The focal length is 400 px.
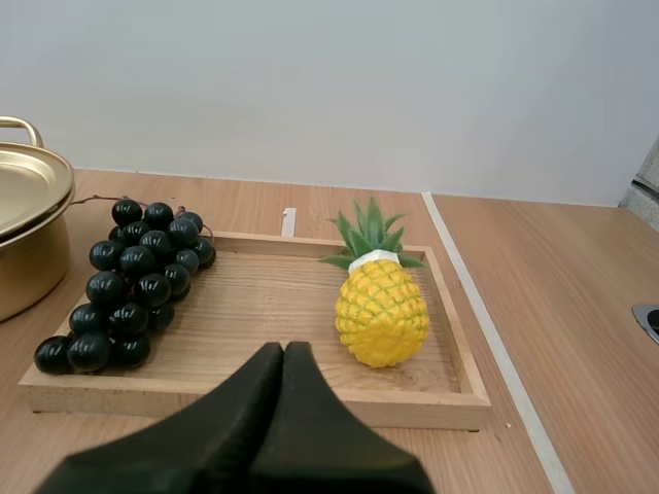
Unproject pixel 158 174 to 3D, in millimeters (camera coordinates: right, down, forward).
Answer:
(-207, -91, 473)

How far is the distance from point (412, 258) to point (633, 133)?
0.369 m

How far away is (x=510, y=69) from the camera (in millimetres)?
422

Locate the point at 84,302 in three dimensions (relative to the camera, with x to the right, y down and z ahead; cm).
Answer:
(-16.3, 3.4, 26.1)

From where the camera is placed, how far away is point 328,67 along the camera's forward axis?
1.360 ft

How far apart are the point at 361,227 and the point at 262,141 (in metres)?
0.213

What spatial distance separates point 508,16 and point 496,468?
15.85 inches

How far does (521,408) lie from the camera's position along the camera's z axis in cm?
25.8

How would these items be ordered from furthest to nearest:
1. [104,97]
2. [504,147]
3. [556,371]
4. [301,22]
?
[504,147]
[104,97]
[301,22]
[556,371]

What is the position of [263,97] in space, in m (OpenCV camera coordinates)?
(-0.075, -0.167, 0.430)

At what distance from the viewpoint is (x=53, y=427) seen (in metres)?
0.216

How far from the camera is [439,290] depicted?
0.312 meters

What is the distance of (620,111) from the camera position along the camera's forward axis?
454mm

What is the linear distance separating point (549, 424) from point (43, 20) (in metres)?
0.548

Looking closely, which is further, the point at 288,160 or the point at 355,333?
the point at 288,160

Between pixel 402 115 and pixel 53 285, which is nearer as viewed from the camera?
pixel 53 285

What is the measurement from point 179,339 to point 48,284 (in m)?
0.114

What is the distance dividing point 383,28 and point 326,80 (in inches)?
2.97

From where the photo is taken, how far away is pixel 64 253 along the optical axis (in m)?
0.305

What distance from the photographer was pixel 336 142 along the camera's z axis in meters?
0.463

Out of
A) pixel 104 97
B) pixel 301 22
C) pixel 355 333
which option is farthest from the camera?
pixel 104 97

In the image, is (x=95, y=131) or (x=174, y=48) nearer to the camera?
(x=174, y=48)

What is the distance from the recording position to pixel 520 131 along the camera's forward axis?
18.17 inches
